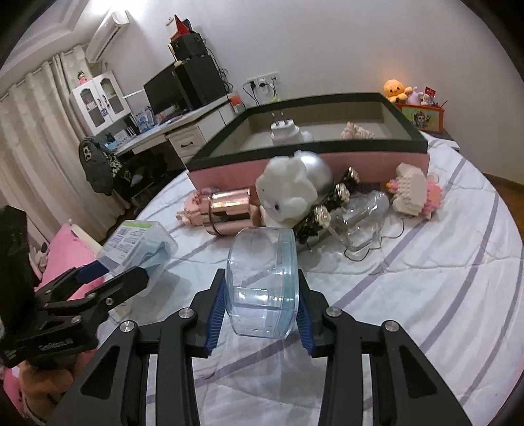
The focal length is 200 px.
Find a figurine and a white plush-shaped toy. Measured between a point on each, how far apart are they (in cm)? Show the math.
Figurine: pixel (352, 130), depth ≈ 19.1 cm
White plush-shaped toy: pixel (286, 194), depth ≈ 14.4 cm
Gap in the image plane ≈ 11.9 cm
Depth gap = 19.1 - 14.4 = 4.7 cm
Straight-line distance = √(gap in the image plane² + depth gap²) = √(11.9² + 4.7²) = 12.8 cm
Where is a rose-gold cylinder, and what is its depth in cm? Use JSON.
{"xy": [228, 212], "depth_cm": 18.1}
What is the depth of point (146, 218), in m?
0.293
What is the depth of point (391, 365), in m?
0.043
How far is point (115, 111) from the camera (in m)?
1.652
